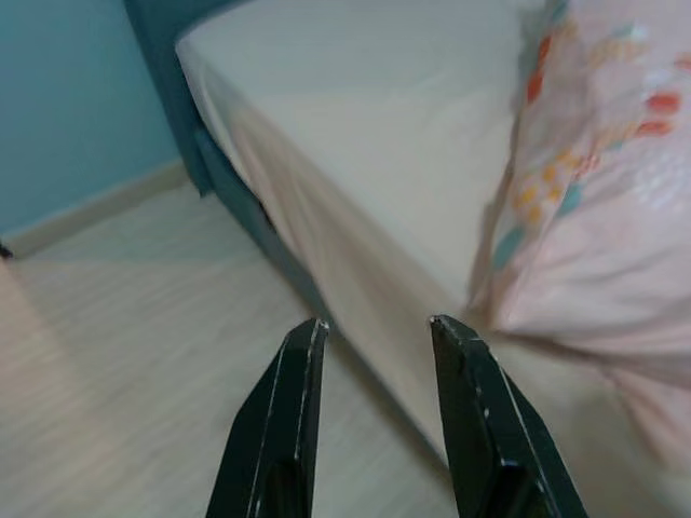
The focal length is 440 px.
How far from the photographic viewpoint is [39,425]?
821 mm

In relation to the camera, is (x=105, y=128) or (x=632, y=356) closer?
(x=632, y=356)

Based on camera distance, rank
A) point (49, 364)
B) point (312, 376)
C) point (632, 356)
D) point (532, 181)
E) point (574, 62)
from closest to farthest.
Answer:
point (312, 376), point (632, 356), point (532, 181), point (574, 62), point (49, 364)

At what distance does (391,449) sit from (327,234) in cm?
44.7

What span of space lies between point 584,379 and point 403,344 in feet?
0.690

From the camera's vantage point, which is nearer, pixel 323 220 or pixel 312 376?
pixel 312 376

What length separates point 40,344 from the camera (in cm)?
88.8

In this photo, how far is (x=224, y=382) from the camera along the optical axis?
861mm

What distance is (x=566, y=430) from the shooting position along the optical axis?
1.298 ft

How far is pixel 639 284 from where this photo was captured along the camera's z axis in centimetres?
32.6

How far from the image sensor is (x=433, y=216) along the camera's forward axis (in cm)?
50.6

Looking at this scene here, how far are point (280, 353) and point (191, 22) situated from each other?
892 mm

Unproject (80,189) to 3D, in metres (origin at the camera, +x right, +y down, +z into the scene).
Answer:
(-0.595, -0.157, 0.970)

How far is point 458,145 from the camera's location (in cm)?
57.2

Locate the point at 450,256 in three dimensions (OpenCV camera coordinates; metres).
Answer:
(0.110, -0.004, 0.476)

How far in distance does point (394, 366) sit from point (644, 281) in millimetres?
331

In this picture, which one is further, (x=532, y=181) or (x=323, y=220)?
(x=323, y=220)

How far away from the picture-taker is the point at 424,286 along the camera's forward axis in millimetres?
473

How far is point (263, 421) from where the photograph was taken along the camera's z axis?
0.074 meters

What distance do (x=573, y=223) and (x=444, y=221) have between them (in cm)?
16.9

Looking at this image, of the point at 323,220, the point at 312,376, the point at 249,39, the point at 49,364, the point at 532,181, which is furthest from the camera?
the point at 49,364

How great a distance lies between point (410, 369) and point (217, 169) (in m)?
0.575

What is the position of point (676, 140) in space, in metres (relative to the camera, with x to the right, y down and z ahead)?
(0.261, -0.095, 0.349)
